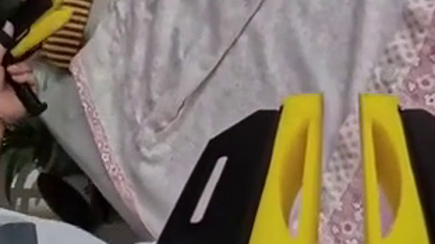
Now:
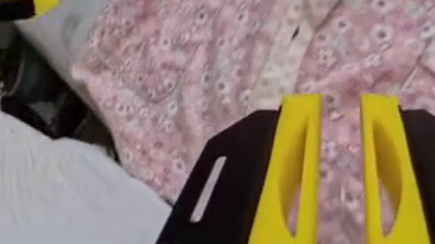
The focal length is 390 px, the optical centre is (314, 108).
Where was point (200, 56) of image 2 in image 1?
hidden
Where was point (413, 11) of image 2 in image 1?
hidden
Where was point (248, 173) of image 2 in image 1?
on the gripper
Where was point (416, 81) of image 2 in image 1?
out of view
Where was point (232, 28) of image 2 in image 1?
hidden
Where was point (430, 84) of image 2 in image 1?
out of view
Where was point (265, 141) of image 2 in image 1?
on the gripper
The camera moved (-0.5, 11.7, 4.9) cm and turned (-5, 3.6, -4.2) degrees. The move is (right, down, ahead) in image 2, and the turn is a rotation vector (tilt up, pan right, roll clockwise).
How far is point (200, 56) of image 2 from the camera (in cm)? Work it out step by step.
Match in image 1: hidden, so can't triangulate
Depth ≈ 29.6 cm
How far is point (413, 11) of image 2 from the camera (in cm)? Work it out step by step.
Match in image 1: hidden, so can't triangulate
Depth ≈ 22.2 cm
